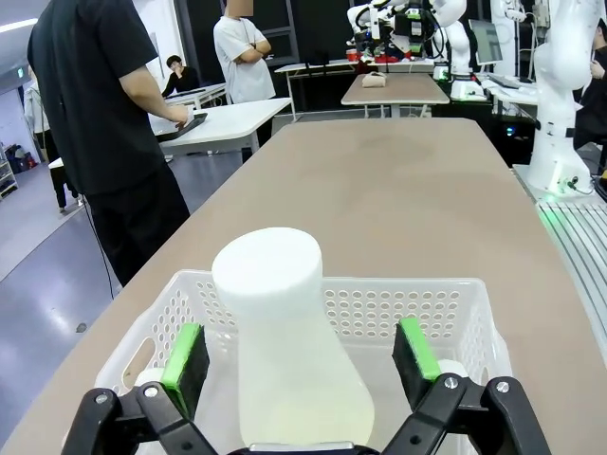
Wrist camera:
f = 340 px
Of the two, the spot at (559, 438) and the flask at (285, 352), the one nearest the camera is the flask at (285, 352).
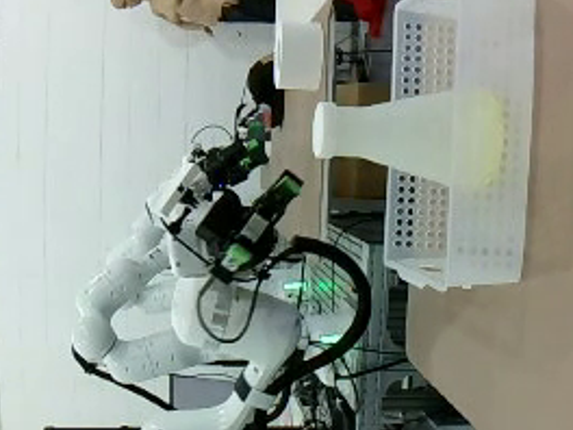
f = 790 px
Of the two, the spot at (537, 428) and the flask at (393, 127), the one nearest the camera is the spot at (537, 428).
